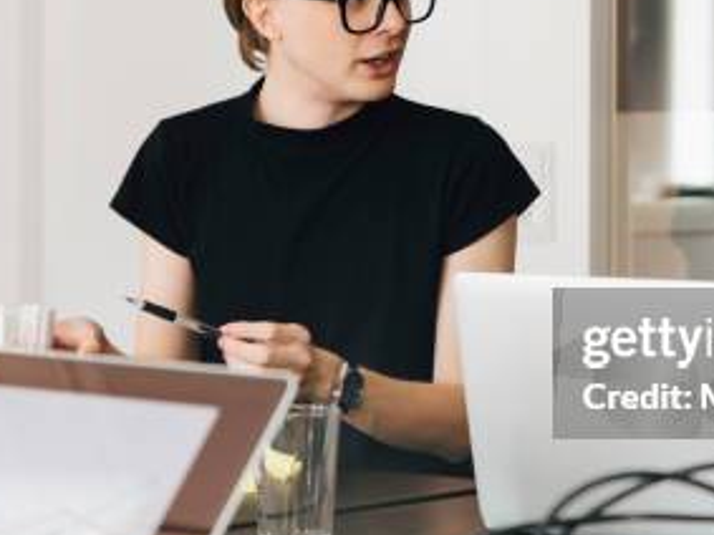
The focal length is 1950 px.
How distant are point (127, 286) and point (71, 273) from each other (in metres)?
0.15

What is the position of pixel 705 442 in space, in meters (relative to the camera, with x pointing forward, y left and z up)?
(1.59, -0.28, -0.14)

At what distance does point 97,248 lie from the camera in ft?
13.4

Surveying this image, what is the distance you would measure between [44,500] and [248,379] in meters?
0.14

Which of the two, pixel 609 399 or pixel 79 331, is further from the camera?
pixel 79 331

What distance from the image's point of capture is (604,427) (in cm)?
162

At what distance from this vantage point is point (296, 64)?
2.66 meters

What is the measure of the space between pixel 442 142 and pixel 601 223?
761 millimetres

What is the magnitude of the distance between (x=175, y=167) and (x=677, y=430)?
127 cm

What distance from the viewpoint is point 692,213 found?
331 cm

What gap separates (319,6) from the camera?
8.59 feet

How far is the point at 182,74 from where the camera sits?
12.9 feet

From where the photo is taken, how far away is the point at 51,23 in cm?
409

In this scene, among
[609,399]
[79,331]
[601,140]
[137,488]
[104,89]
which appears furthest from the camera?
[104,89]

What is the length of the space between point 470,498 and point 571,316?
1.28 feet

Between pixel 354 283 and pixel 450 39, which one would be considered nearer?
pixel 354 283

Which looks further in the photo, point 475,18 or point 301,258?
point 475,18

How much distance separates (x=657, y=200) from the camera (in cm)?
334

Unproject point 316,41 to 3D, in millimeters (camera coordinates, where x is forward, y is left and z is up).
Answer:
(2612, 54, 304)

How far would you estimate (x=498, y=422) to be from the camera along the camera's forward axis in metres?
1.71

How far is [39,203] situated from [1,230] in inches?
3.9

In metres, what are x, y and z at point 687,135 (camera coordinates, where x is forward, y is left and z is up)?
(3.31, -0.56, 0.23)

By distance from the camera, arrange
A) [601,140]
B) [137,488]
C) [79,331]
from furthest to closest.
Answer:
[601,140] → [79,331] → [137,488]
